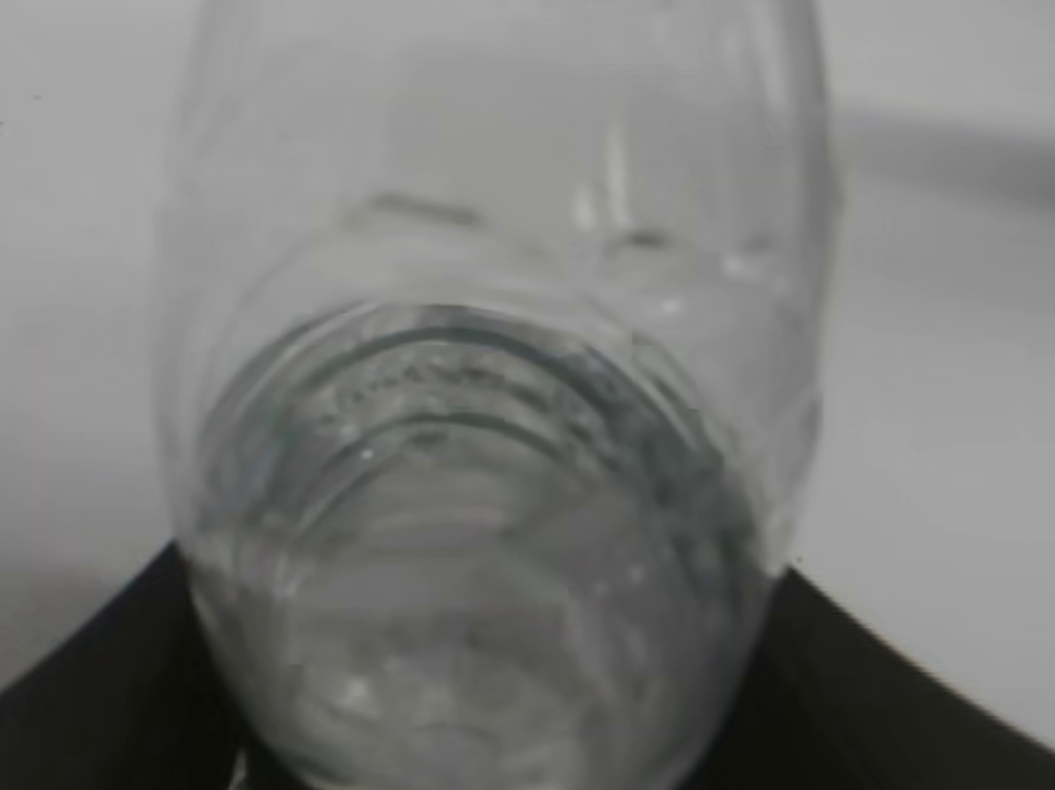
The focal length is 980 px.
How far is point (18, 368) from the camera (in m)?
0.225
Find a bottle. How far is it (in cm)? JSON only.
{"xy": [501, 212], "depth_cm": 29.7}
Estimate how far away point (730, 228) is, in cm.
30.3
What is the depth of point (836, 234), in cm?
30.2
